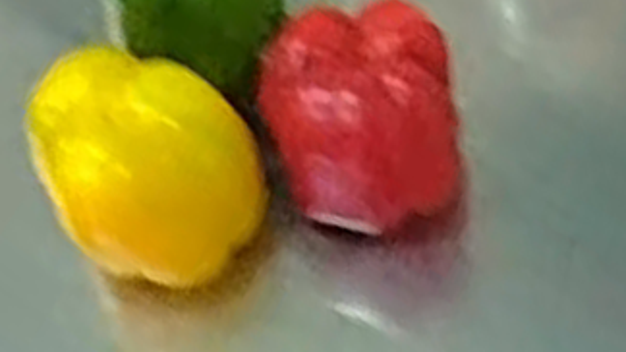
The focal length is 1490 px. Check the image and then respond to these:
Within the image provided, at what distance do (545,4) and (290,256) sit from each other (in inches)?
13.11

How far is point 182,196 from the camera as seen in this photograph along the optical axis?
24.06 inches

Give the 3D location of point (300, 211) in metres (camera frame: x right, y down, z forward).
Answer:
(-0.005, 0.015, 0.648)

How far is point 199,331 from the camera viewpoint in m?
0.638

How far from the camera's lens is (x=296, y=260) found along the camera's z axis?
652 millimetres

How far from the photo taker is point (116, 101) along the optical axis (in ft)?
1.989

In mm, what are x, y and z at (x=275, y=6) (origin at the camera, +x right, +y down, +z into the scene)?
(-16, -72, 641)

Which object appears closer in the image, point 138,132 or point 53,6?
point 138,132

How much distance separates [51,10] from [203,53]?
0.154 m

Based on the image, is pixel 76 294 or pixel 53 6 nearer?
pixel 76 294

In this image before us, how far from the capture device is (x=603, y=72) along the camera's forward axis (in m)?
0.952

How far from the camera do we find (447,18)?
98.2 centimetres

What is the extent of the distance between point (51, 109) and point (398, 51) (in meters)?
0.142

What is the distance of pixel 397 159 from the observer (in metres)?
0.611

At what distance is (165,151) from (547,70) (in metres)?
0.418

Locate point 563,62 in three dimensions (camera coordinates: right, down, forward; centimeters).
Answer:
(16.1, -7.3, 95.4)

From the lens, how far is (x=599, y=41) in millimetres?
945

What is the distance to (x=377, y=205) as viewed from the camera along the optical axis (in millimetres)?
626

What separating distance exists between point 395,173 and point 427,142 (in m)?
0.019

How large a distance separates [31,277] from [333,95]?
0.158m
